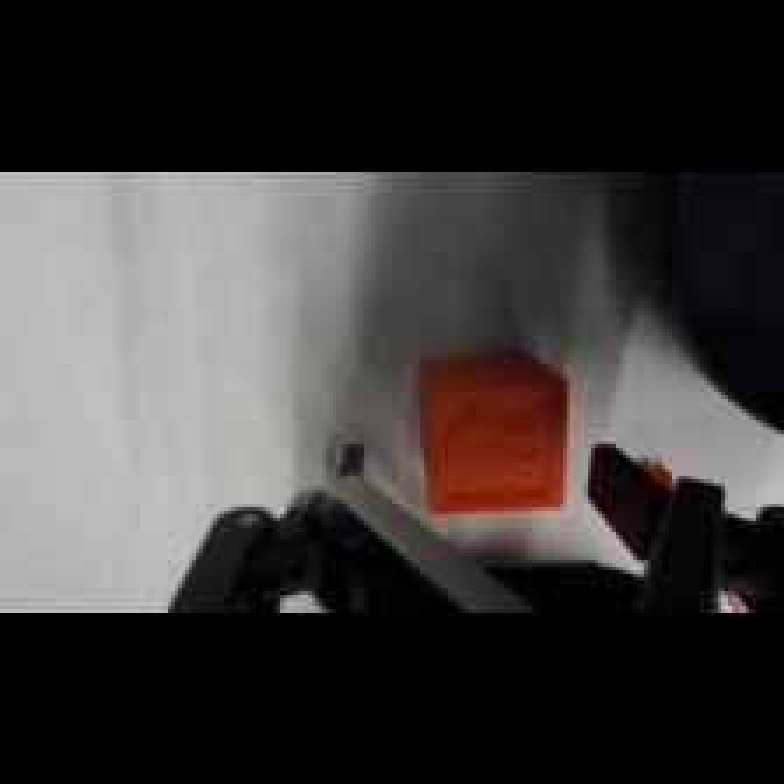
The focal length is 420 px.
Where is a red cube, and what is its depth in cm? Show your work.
Position in the image: (495, 432)
Opposite edges: (421, 432), (565, 432)
Span in the image = 565 − 421 = 144 px
True span ≈ 5.6 cm
Distance = focal length × true span / span in the image = 420 × 5.6 / 144 = 16.3 cm
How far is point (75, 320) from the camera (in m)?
0.205
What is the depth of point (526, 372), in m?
0.176
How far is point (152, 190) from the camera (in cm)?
18.9
